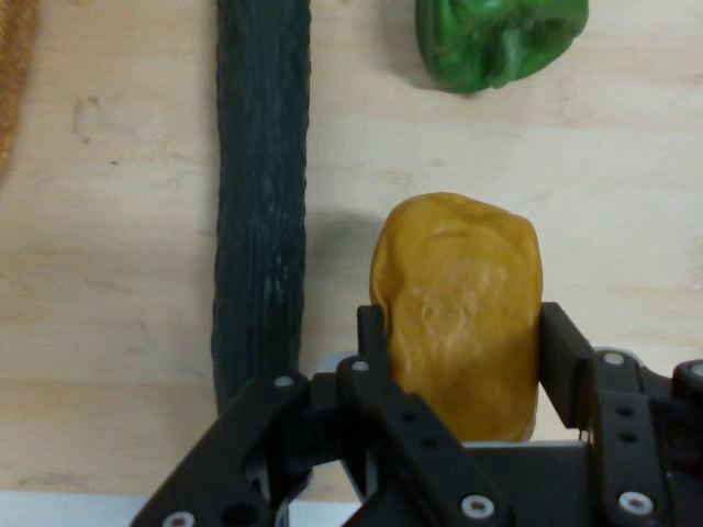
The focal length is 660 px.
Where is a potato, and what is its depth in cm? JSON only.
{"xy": [456, 295], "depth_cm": 17.9}
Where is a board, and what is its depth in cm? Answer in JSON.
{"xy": [110, 276], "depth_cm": 28.4}
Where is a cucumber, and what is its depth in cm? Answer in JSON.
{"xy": [261, 198], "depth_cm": 25.6}
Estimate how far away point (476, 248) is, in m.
0.184
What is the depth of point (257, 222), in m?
0.254
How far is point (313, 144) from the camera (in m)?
0.297
